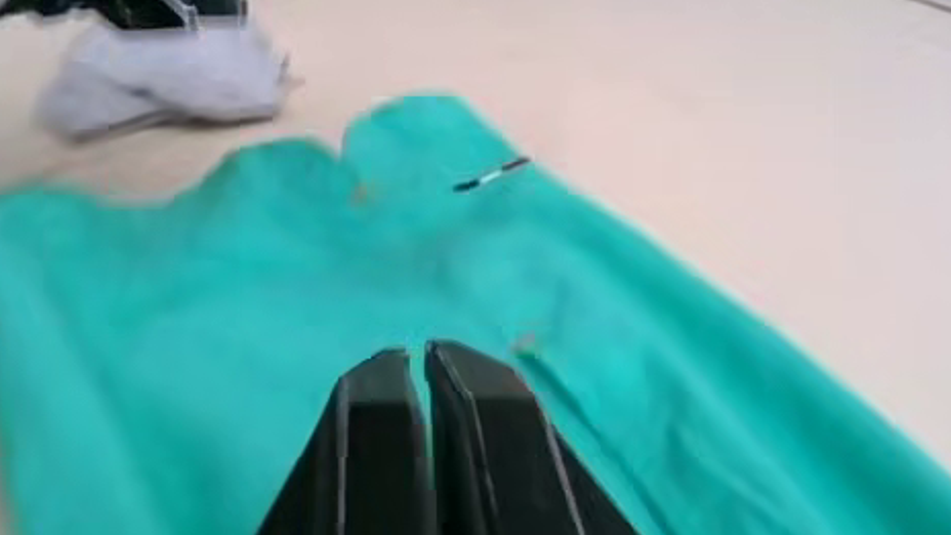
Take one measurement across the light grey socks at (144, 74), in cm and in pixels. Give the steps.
True span ≈ 13.5 cm
Edge pixels: (47, 85), (284, 60)
Apparent span = sqrt((284 - 47)^2 + (85 - 60)^2) = 238 px
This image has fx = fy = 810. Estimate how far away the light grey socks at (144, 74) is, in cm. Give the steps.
Depth = focal length * true span / apparent span = 810 * 13.5 / 238 = 45.9 cm
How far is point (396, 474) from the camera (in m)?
0.07
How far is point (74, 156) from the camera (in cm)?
39.3
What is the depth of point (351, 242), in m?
0.30
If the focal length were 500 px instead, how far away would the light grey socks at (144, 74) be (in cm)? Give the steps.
Depth = focal length * true span / apparent span = 500 * 13.5 / 238 = 28.4 cm
